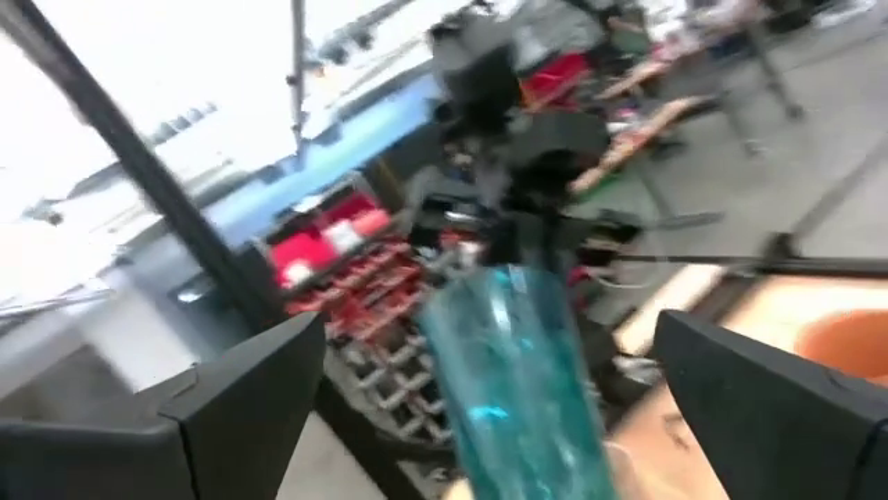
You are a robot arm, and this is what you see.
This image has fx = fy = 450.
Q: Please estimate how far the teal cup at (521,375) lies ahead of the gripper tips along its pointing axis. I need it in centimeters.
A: ~9.2 centimeters
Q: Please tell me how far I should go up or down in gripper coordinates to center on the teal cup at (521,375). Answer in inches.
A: down by 3.1 inches
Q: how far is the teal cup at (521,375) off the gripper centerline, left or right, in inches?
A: right by 1.0 inches
